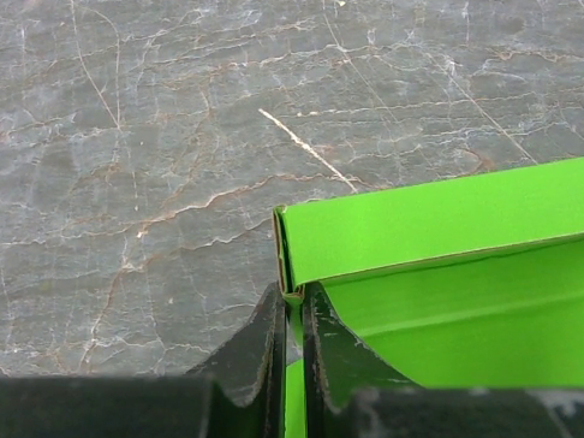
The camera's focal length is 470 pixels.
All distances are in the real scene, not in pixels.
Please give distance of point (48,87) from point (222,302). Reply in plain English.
A string stretched from point (48,87) to point (222,302) would measure 16.6 cm.

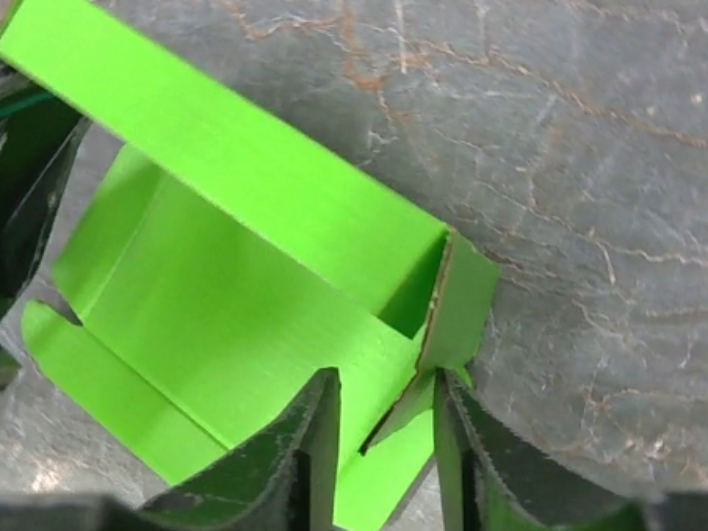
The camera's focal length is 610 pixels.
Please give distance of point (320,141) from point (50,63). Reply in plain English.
A string stretched from point (320,141) to point (50,63) would measure 8.9 cm.

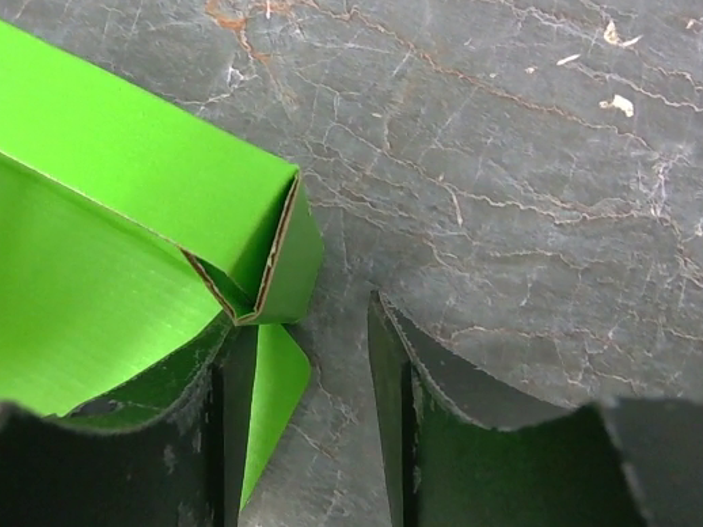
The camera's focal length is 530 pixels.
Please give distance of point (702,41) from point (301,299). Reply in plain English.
A string stretched from point (702,41) to point (301,299) would measure 15.8 cm.

